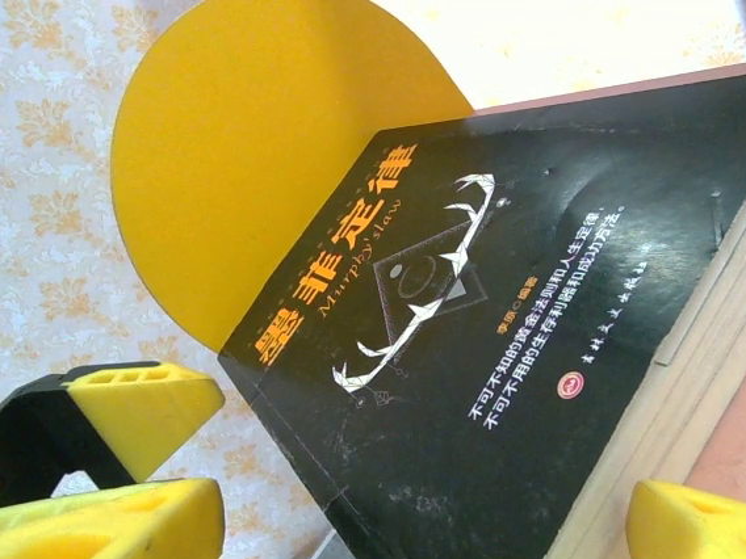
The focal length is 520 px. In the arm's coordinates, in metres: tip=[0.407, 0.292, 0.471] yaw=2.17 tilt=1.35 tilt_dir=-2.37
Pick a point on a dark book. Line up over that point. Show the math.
Dark book: at (501, 335)
Where the gripper would land: (470, 531)
Gap right in the image ≈ 0.014 m
Gap up in the image ≈ 0.044 m
Image right, in the arm's axes = (cos(yaw), sin(yaw)) = (cos(2.17), sin(2.17)) = (-0.564, 0.826)
Image up, in the arm's axes = (-sin(yaw), cos(yaw)) = (-0.826, -0.564)
Move = gap right × image right + gap up × image up = 0.014 × (-0.564, 0.826) + 0.044 × (-0.826, -0.564) = (-0.044, -0.013) m
Target = tip + move = (0.407, 0.292) + (-0.044, -0.013) = (0.363, 0.279) m
Length of the move = √((-0.044)² + (-0.013)²) = 0.046 m
Already lined up (within 0.02 m)? 0.046 ≥ 0.02, so no
